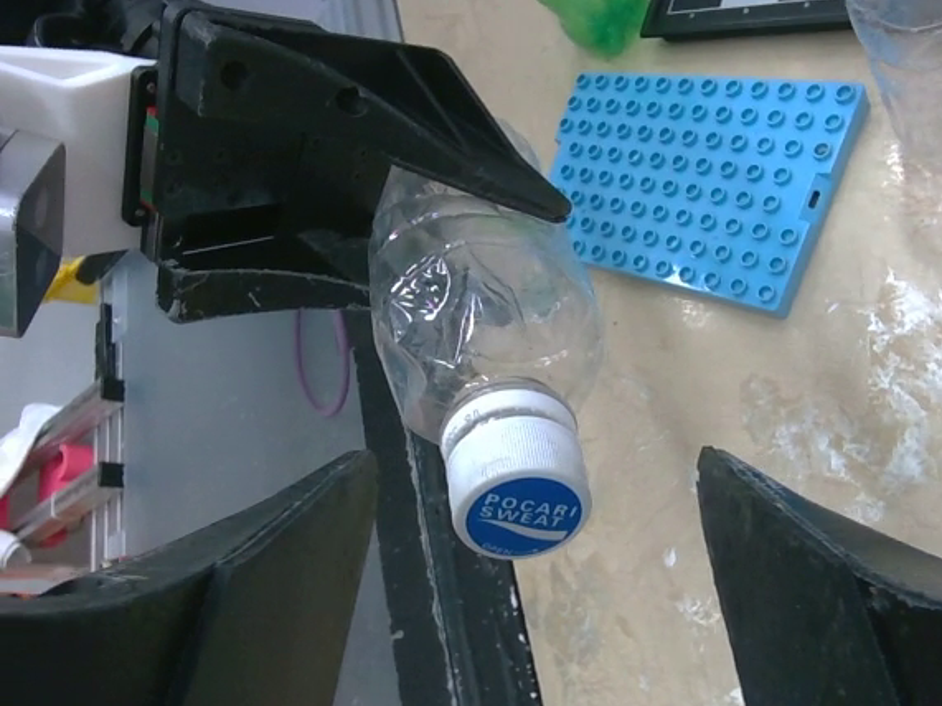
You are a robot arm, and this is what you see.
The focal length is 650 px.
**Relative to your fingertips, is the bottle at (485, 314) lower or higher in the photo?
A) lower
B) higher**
B

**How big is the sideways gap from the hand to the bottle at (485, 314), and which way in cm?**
left: 1.2 cm

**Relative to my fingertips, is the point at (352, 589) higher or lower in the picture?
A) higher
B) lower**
B

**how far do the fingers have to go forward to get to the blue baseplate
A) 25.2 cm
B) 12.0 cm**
A

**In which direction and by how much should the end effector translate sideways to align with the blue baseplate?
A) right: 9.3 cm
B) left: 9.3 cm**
A

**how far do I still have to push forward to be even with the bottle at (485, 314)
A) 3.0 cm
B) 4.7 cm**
A

